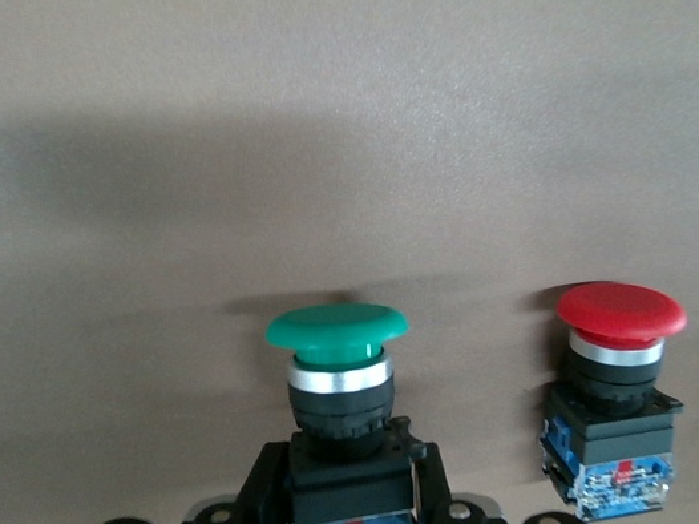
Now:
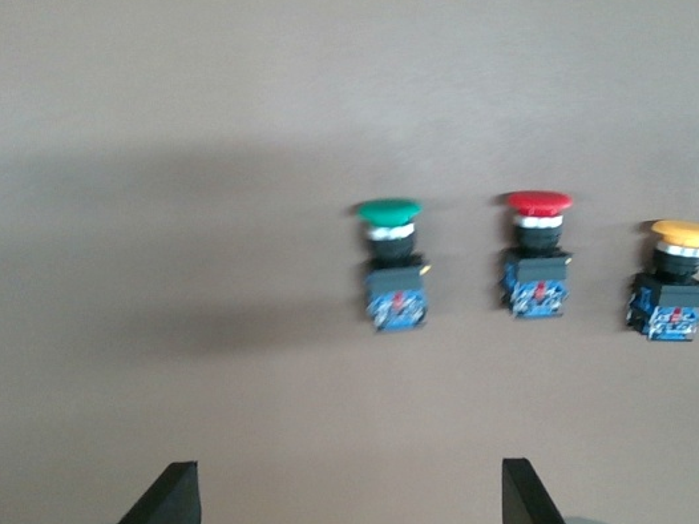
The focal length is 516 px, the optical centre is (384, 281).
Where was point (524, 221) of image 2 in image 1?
[596, 353]
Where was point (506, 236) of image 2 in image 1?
[551, 362]
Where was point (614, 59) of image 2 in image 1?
out of view
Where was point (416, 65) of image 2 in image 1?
[372, 58]
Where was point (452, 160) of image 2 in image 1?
[450, 236]
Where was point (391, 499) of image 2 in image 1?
out of view
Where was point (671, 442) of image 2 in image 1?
out of view
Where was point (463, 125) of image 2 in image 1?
[468, 171]
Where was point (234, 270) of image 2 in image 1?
[44, 464]
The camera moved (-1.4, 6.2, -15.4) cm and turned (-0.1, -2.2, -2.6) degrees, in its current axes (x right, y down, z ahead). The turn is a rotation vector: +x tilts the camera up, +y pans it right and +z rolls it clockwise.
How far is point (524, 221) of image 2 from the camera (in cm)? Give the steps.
Match in image 1: (596, 353)
Lens distortion: small
Corrected for the turn = (596, 353) rotated by (0.1, 2.2, 2.6) degrees = (616, 363)
Disparity in y = 363 − 221 = 142 px
Pixels from centre = 363 − 281 = 82 px
Depth = (focal length × move down − pixels from centre × move ahead) / disparity = (516 × 6.2 − 82 × (-15.4)) / 142 = (3199.2 − (-1262.8)) / 142 = 4462 / 142 = 31.4 cm
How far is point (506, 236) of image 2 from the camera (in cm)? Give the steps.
Match in image 1: (551, 362)
Lens distortion: small
Corrected for the turn = (551, 362) rotated by (0.1, 2.2, 2.6) degrees = (569, 370)
Disparity in y = 370 − 236 = 134 px
Pixels from centre = 370 − 281 = 89 px
Depth = (focal length × move down − pixels from centre × move ahead) / disparity = (516 × 6.2 − 89 × (-15.4)) / 134 = (3199.2 − (-1370.6)) / 134 = 4569.8 / 134 = 34.1 cm
